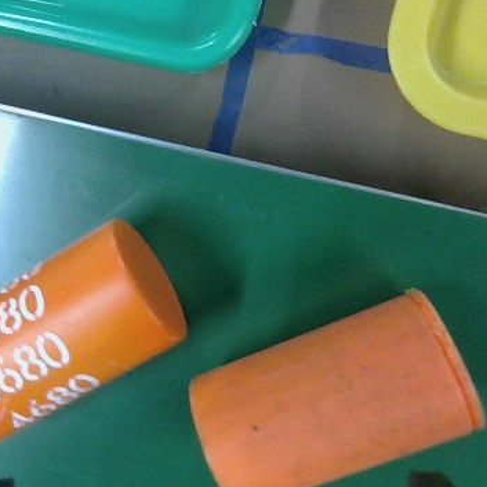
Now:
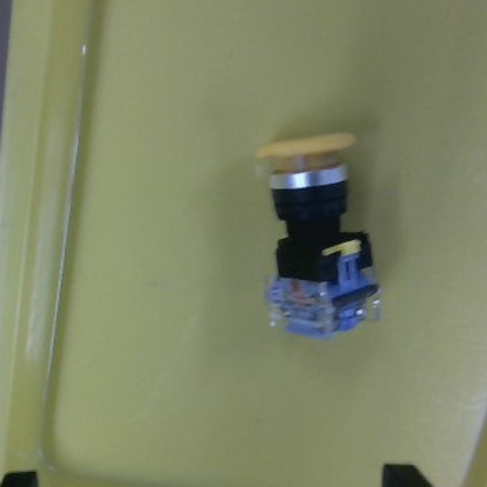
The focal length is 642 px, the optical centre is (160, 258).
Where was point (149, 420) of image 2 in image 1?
out of view
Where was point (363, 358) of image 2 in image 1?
out of view
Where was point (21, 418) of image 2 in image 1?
out of view
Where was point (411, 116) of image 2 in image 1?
out of view
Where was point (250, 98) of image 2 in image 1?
out of view
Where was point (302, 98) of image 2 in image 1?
out of view
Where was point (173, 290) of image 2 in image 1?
out of view
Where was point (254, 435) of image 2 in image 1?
out of view
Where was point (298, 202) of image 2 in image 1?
out of view
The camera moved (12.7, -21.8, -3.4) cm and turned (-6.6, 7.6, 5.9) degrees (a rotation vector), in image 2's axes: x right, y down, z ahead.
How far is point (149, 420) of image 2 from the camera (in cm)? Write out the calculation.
Same point in image 1: out of view, so can't triangulate
Depth by eye ~ 30.0 cm
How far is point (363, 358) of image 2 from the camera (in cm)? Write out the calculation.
Same point in image 1: out of view, so can't triangulate
Depth by eye ~ 29.0 cm
